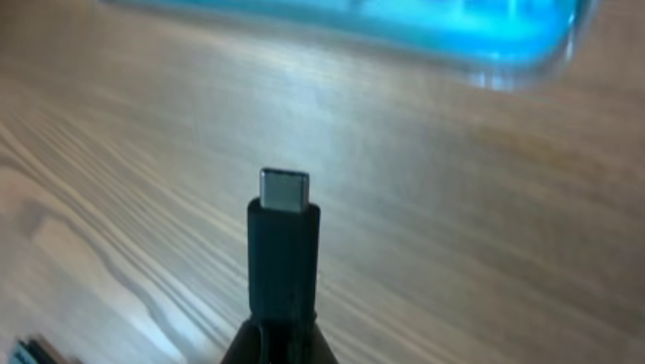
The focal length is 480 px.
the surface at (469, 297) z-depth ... 328 mm
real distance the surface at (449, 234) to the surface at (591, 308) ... 92 mm
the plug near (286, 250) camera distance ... 87 mm
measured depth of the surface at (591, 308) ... 302 mm
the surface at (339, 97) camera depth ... 393 mm
